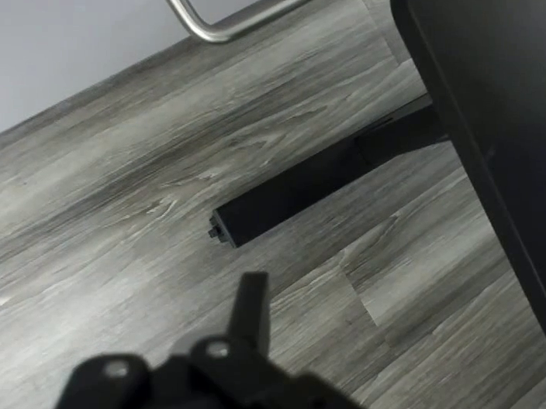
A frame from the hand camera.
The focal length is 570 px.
more distant: the surface at [304, 337] or the surface at [81, 6]: The surface at [304, 337]
nearer to lens (the surface at [209, 309] / the black tabletop at [533, 105]): The black tabletop at [533, 105]
